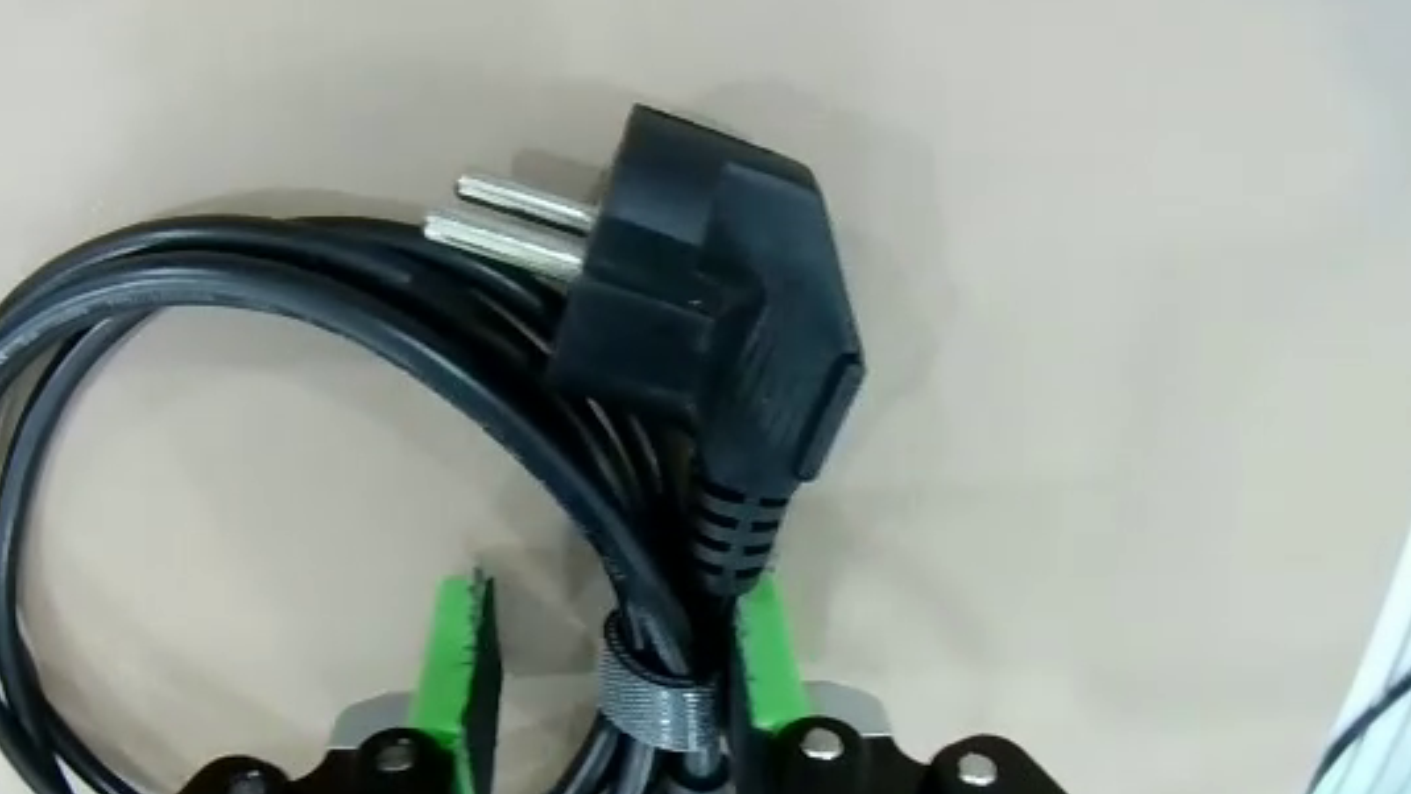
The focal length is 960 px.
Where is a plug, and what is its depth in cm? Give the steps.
Location: (705, 317)
Edge pixels: (587, 397), (824, 211)
Size in pixels = sqrt((824 - 587)^2 + (397 - 211)^2) = 301 px
Physical size ≈ 3.6 cm
Distance from the camera = focal length * physical size / size in pixels = 960 * 3.6 / 301 = 11.5 cm
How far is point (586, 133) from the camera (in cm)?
12.7
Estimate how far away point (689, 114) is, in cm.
12.5
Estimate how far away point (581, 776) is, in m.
0.161
